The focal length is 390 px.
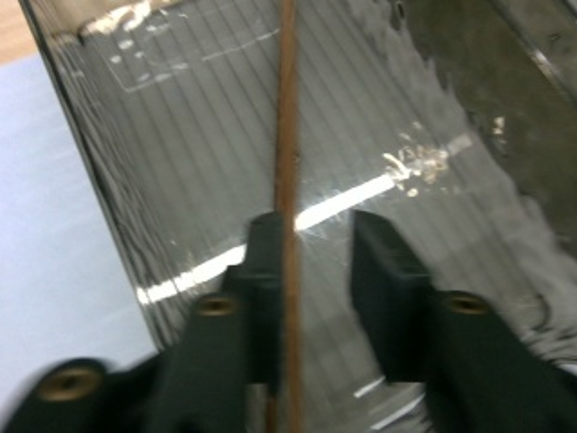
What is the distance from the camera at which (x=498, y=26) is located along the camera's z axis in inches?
5.71

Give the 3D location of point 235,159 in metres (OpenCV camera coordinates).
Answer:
(-0.027, -0.029, 0.200)

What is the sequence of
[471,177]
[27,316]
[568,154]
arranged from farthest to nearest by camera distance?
[471,177] > [27,316] > [568,154]

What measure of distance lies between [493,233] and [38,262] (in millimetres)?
221

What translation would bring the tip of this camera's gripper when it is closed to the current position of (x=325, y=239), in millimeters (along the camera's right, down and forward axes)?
(9, 3, 77)

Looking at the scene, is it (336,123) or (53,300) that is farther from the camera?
(336,123)

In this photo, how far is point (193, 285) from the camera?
0.180 metres

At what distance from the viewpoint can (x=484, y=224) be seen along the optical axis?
0.197 meters

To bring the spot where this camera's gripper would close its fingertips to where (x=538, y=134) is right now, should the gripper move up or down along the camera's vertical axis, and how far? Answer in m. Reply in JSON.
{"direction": "up", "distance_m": 0.040}

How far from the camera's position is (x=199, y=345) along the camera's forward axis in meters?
0.061

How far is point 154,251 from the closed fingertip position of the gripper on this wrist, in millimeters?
67

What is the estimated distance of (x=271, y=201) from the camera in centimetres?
19.4

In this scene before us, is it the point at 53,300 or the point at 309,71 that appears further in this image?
the point at 309,71

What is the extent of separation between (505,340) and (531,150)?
126 millimetres

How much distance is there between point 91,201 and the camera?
192 mm

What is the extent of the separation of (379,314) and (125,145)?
165 millimetres

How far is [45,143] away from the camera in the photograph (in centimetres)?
19.9

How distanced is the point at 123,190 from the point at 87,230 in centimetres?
6.3

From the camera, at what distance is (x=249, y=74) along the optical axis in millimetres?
216

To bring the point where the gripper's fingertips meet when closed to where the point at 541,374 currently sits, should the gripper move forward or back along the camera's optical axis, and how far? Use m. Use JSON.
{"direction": "back", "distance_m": 0.059}

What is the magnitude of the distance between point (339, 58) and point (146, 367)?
0.654 feet

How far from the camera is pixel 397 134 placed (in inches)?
8.22

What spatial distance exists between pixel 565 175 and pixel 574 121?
0.023m

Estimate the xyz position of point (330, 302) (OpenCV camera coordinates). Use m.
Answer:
(0.020, 0.040, 0.182)

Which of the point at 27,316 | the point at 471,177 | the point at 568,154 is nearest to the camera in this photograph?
the point at 568,154

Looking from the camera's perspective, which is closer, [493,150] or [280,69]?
[493,150]

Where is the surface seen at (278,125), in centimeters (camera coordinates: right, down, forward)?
(-0.5, -4.8, 20.6)
